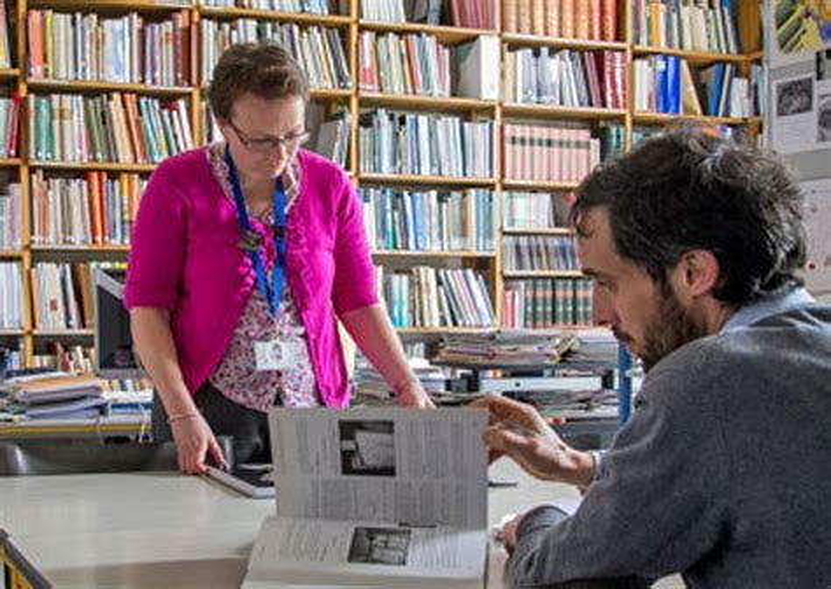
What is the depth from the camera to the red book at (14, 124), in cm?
455.5
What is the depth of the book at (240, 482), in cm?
180.1
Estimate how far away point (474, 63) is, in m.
5.109
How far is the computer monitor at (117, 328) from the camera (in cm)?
314.3
